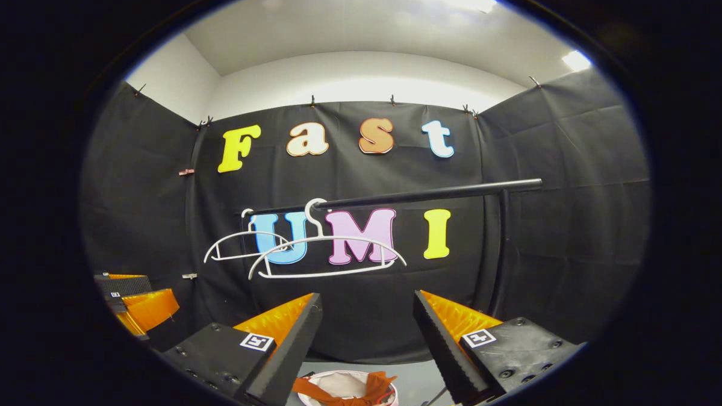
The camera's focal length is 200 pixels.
**Could you estimate how far point (282, 287) is from the camera?**
845 millimeters

**Could you estimate how far point (405, 148) is from the camera?**
1035 millimeters

**Could you estimate how far point (483, 217) is from the camera?**
995 millimeters

**Could you estimate how far point (482, 201) is from the camera?**
1012 millimeters

**Could you estimate how far point (320, 192) is from the camera?**
938 millimeters

**Could you estimate how far point (441, 287) is from the camera?**
892 millimeters

**Depth reading at point (503, 132)?**
947 millimeters

**Give me the direct distance from point (482, 201) to point (503, 132).**
574 millimeters

